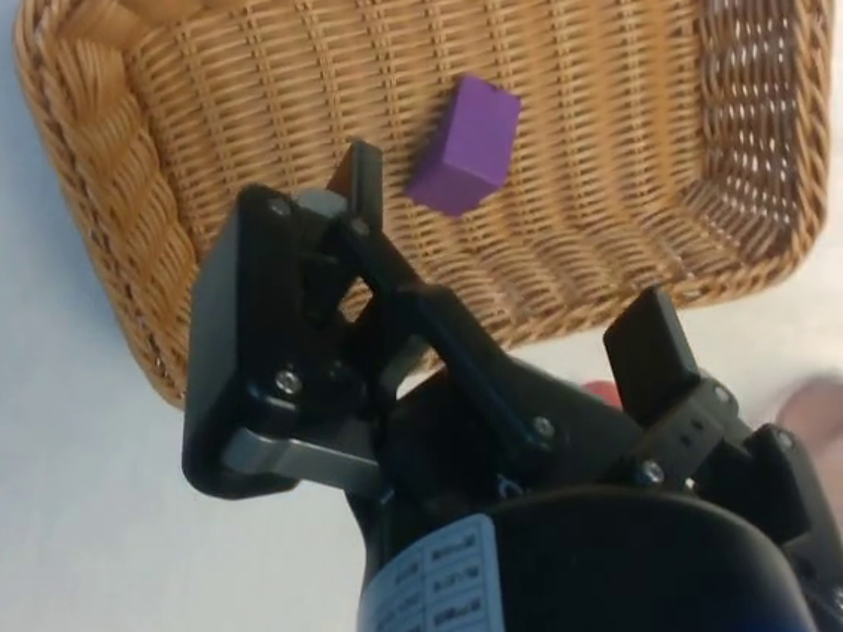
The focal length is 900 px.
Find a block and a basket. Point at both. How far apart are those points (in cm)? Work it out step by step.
Block: at (466, 143), depth: about 39.1 cm
Basket: at (99, 134), depth: about 35.5 cm
Difference in the image plane: about 14.7 cm
Depth difference = 39.1 - 35.5 = 3.6 cm
Distance = sqrt(difference in the image plane^2 + depth difference^2) = sqrt(14.7^2 + 3.6^2) = 15.1 cm
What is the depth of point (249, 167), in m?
0.405
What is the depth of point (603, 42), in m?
0.399
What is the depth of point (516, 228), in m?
0.440
